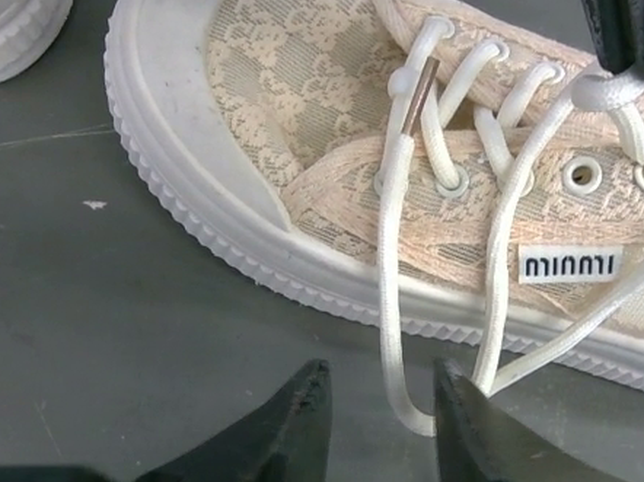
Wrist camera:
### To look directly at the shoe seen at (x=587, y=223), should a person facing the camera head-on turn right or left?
left

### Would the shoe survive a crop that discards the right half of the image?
no

